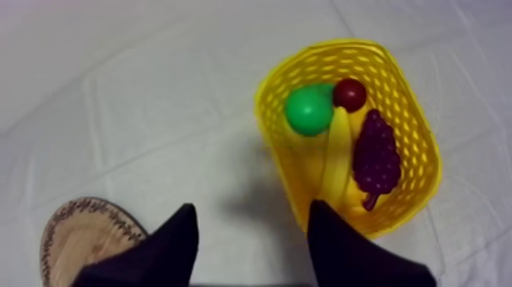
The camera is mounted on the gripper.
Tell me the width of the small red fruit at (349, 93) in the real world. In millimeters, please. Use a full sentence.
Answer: The physical width of the small red fruit at (349, 93) comes out to 44 millimeters.
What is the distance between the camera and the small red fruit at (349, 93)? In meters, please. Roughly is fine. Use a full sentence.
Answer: The small red fruit at (349, 93) is at a depth of 0.37 meters.
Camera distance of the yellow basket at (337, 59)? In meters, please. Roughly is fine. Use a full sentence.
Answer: The depth of the yellow basket at (337, 59) is 0.36 meters.
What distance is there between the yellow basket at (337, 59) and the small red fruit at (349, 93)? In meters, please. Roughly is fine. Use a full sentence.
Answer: Measured point to point, the yellow basket at (337, 59) and the small red fruit at (349, 93) are 0.05 meters apart.
